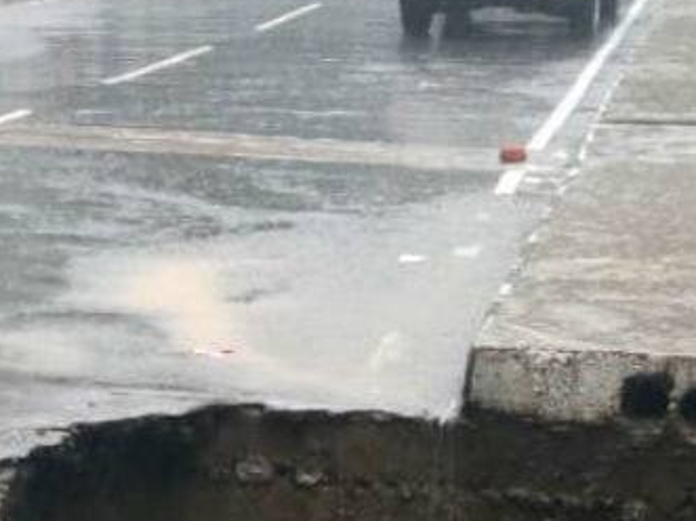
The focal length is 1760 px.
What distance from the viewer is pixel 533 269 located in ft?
24.0

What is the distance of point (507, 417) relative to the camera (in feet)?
20.0

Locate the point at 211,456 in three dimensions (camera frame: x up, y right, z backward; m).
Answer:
(-0.70, -0.49, -6.23)

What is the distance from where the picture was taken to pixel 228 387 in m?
6.43

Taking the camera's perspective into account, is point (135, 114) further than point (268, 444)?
Yes

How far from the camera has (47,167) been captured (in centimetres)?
1095

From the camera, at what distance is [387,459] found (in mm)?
6186

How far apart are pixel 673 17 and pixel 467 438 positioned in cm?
1244

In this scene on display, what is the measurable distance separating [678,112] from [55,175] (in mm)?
4011

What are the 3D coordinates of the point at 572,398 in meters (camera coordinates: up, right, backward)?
(-0.47, 0.77, -6.05)

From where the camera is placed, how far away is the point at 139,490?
20.3 feet

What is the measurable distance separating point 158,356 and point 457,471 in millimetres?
1349

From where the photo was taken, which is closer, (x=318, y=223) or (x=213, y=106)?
(x=318, y=223)

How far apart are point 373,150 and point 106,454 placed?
5.89 metres

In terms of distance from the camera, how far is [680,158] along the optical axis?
32.6 feet

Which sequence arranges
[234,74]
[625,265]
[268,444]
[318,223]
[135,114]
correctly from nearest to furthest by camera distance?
[268,444]
[625,265]
[318,223]
[135,114]
[234,74]

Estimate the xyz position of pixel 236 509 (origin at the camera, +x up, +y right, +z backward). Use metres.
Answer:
(-0.89, -0.40, -6.25)

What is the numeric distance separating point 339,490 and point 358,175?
4761 mm

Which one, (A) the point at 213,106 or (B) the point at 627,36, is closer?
(A) the point at 213,106

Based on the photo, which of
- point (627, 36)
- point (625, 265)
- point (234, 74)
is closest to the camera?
point (625, 265)

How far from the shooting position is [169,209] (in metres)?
9.72

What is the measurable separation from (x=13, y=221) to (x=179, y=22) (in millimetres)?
11670

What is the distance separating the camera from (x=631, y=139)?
34.8 ft
